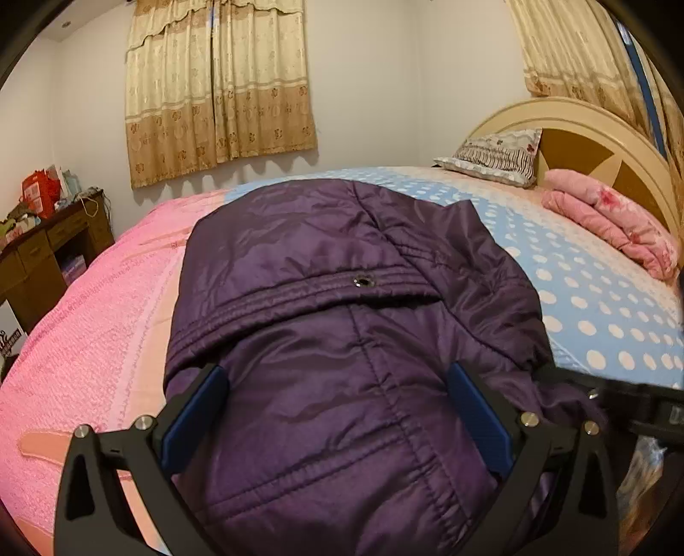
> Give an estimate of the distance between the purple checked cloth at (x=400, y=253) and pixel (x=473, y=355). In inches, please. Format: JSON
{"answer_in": null}
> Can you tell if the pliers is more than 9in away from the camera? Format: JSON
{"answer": null}
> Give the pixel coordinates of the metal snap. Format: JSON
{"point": [364, 282]}
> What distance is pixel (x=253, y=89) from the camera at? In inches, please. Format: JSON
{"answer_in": 52.8}
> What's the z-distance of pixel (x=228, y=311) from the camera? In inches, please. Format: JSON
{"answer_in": 5.2}
